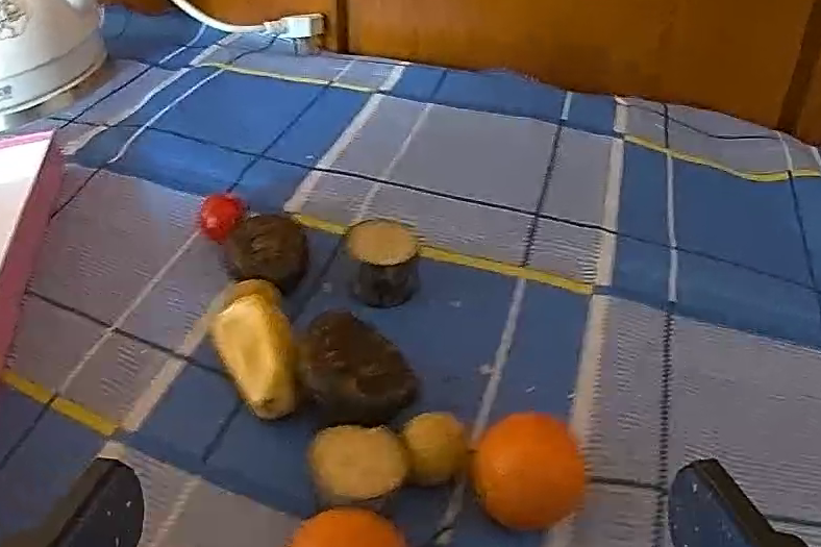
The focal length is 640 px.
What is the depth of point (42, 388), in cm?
24.6
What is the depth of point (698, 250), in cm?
33.1
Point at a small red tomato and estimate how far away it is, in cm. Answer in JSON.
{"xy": [218, 215], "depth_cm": 31.6}
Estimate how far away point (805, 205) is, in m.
0.357
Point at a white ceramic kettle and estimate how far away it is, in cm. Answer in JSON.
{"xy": [9, 31], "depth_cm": 38.0}
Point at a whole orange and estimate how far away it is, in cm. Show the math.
Location: (524, 468)
Edges: (477, 496), (578, 446)
Size in pixels = sqrt((578 - 477)^2 + (496 - 446)^2) = 113 px
Physical size: about 3.8 cm
Distance = focal length * physical size / size in pixels = 640 * 3.8 / 113 = 21.5 cm
